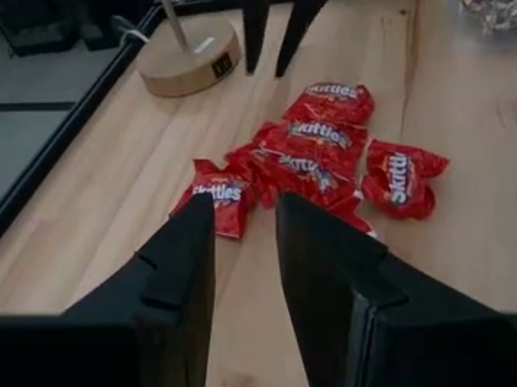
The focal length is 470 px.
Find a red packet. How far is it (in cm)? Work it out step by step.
Pixel: (403, 165)
Edges: (368, 170), (432, 191)
Apparent size = √((432 - 368)² + (191 - 170)²) = 67 px
Physical size ≈ 5.0 cm
Depth = focal length · physical size / apparent size = 470 · 5.0 / 67 = 35.1 cm
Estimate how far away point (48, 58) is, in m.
2.992
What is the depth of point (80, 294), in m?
0.415
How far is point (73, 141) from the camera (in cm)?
60.5
